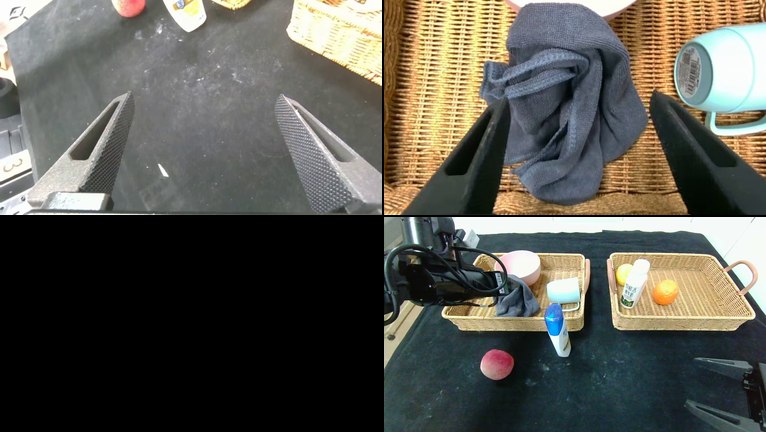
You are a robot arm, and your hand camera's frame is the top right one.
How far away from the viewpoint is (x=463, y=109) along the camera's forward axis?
0.707 feet

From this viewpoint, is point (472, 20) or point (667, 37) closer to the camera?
point (472, 20)

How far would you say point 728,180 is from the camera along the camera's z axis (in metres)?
0.073

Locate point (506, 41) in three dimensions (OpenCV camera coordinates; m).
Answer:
(-0.049, -0.047, 0.161)

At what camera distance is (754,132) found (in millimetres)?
235

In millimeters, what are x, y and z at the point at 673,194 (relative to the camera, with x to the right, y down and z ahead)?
(96, 85, 225)

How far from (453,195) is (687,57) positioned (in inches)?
8.41

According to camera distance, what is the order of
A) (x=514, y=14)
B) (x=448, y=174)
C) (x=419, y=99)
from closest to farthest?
(x=448, y=174), (x=419, y=99), (x=514, y=14)

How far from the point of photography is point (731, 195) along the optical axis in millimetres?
68

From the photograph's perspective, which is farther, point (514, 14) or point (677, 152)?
point (514, 14)

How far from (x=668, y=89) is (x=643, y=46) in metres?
0.052

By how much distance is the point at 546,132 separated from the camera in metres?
0.176

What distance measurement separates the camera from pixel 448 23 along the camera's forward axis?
22.5cm

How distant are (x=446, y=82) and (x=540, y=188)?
5.53 inches

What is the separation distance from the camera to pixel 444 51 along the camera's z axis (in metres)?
0.221

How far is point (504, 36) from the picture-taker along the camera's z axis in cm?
23.0

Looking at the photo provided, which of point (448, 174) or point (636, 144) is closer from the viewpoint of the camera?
point (448, 174)

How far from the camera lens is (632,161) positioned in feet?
0.746

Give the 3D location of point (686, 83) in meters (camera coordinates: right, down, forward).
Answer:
(0.103, -0.022, 0.217)

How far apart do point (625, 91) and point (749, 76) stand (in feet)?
0.299

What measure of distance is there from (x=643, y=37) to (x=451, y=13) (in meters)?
0.203

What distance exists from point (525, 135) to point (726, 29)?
183 mm

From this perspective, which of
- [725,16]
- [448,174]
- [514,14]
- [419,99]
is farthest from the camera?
[725,16]
